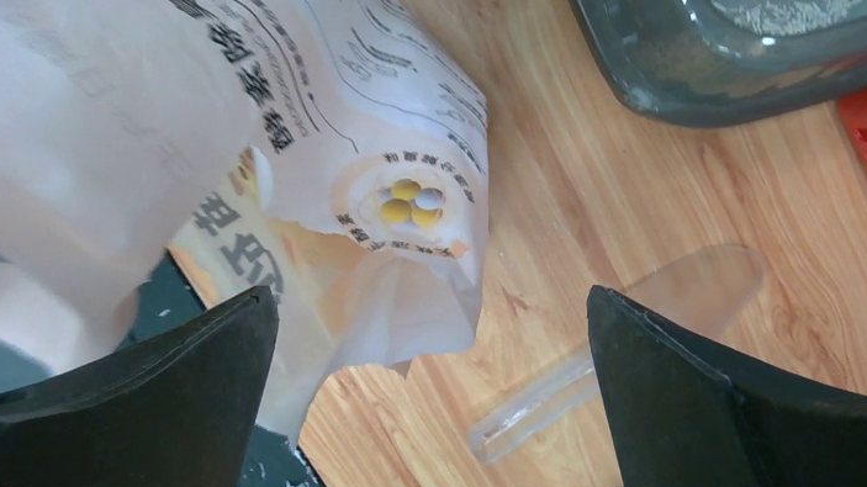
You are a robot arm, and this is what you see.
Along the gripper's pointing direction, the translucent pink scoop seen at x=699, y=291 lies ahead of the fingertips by 5 inches.
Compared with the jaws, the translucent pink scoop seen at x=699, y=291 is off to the right.
